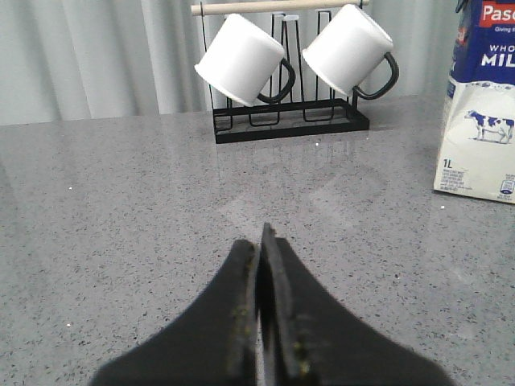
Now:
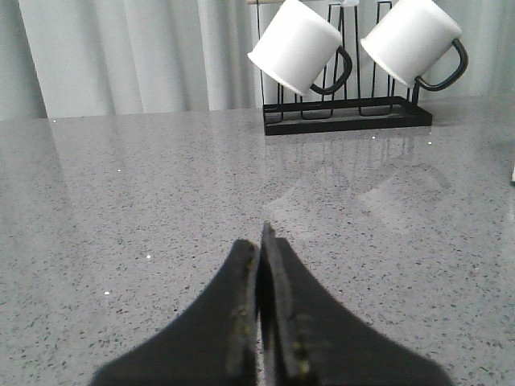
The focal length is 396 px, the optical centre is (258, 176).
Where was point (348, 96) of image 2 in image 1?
[294, 99]
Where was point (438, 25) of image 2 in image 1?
[371, 41]
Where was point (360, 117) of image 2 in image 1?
[305, 122]
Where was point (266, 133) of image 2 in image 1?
[217, 142]
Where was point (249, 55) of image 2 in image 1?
[197, 67]
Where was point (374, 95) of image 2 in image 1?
[318, 97]
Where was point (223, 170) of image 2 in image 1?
[175, 184]
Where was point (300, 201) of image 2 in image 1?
[249, 216]
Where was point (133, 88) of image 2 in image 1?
[79, 94]
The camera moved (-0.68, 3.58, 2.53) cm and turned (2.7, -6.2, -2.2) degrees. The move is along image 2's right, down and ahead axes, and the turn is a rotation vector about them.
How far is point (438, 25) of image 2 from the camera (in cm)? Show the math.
In image 1: (371, 41)
Lens distortion: small
Without the rotation = (371, 41) rotated by (-2.7, 6.2, 2.2) degrees = (422, 62)
Disparity in y = 62 − 25 = 37 px
Pixels from centre = 62 − 176 = -114 px
Depth = (focal length × move down − pixels from centre × move ahead) / disparity = (396 × 3.58 − (-114) × 2.53) / 37 = (1417.68 − (-288.42)) / 37 = 1706.1 / 37 = 46.1 cm
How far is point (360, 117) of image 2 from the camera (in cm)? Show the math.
In image 1: (305, 122)
Lens distortion: small
Without the rotation = (305, 122) rotated by (-2.7, 6.2, 2.2) degrees = (351, 143)
Disparity in y = 143 − 117 = 26 px
Pixels from centre = 143 − 176 = -33 px
Depth = (focal length × move down − pixels from centre × move ahead) / disparity = (396 × 3.58 − (-33) × 2.53) / 26 = (1417.68 − (-83.49)) / 26 = 1501.17 / 26 = 57.7 cm
